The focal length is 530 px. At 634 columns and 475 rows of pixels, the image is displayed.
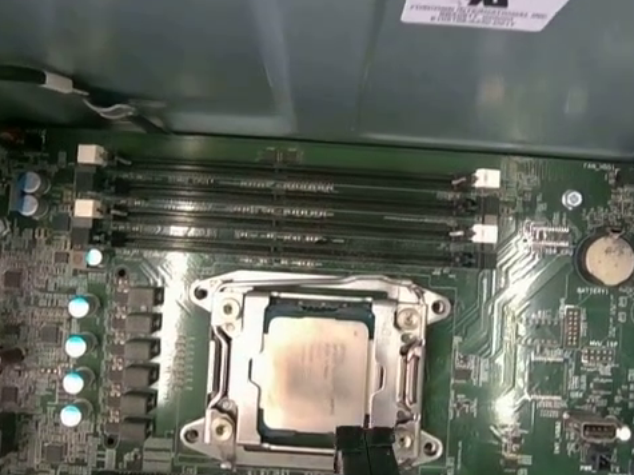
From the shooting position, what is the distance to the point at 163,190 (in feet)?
0.690

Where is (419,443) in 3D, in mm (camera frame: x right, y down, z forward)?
(40, 80, 203)

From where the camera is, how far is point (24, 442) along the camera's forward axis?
207 millimetres

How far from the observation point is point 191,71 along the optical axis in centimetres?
15.9

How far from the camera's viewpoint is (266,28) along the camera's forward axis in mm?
123

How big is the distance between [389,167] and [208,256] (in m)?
0.080

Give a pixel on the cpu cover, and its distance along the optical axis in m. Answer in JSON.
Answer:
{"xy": [317, 290], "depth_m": 0.207}

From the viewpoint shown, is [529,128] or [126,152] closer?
[529,128]

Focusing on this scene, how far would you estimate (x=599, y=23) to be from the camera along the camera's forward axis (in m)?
0.107

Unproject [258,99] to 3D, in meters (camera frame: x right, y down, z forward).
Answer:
(-0.020, -0.046, 0.178)

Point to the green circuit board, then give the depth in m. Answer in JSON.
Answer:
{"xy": [535, 362], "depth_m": 0.208}

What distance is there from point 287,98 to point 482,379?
0.431 ft

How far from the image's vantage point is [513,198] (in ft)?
0.694

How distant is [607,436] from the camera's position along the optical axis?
0.636 feet

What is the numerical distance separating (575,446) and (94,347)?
195 mm

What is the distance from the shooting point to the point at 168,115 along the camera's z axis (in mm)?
207

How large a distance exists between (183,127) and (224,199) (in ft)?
0.110
